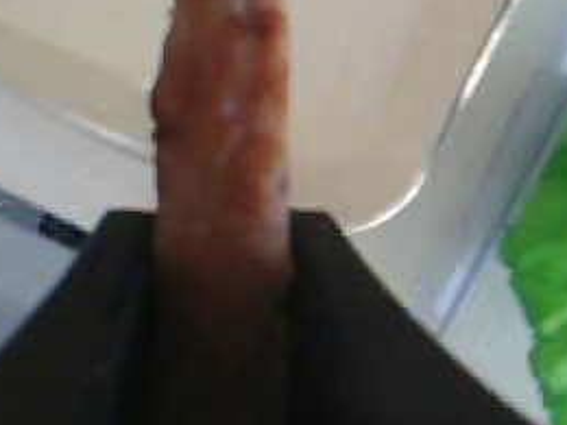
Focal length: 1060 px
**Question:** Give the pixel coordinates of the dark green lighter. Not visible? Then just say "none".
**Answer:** none

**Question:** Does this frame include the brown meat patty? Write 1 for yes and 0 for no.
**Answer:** 1

